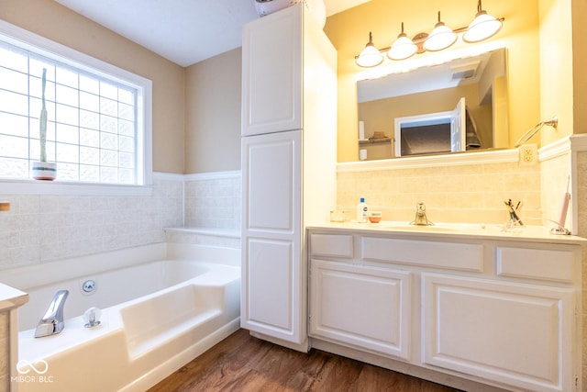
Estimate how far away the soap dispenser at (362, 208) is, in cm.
181.2
